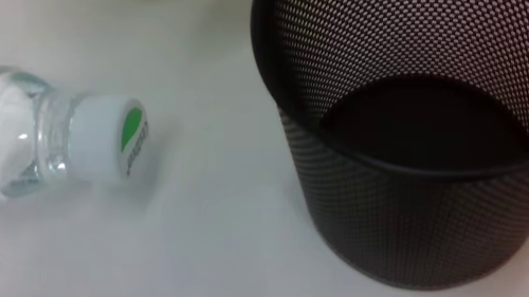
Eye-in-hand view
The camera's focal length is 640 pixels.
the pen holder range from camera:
23.5 centimetres
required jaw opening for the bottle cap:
2.7 centimetres
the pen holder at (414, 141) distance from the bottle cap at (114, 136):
10.8 centimetres
